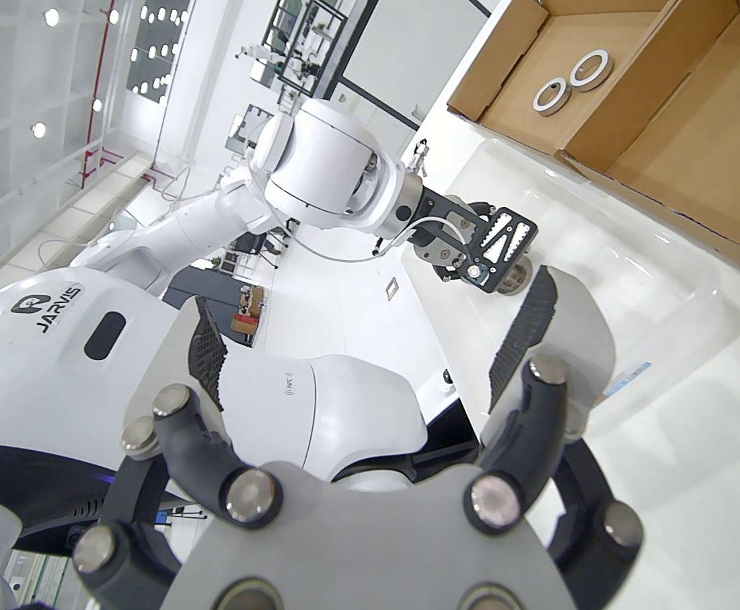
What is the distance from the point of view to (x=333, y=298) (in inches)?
123.78

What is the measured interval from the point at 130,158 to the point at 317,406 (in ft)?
23.391

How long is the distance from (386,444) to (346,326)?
7.440 ft

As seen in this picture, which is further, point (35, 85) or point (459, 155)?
point (35, 85)

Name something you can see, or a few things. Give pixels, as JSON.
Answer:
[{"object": "clear plastic tray", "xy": [702, 299]}, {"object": "hub", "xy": [517, 278]}]

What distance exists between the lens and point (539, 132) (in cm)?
42.4

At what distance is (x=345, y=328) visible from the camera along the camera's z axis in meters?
2.745

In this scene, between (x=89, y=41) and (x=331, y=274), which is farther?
(x=89, y=41)

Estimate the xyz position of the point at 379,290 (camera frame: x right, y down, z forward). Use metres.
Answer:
(0.039, -0.114, 2.376)

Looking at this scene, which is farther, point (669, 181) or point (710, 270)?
point (669, 181)

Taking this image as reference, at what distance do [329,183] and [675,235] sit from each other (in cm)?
31.1

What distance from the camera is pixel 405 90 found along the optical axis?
90.6 cm

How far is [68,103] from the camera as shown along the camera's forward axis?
4283 mm

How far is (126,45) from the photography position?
14.709 ft

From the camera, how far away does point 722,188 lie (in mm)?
231

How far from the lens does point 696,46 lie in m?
0.250

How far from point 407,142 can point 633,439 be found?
102.6 centimetres

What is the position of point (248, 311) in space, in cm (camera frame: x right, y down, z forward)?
(-165.4, 7.0, 434.4)
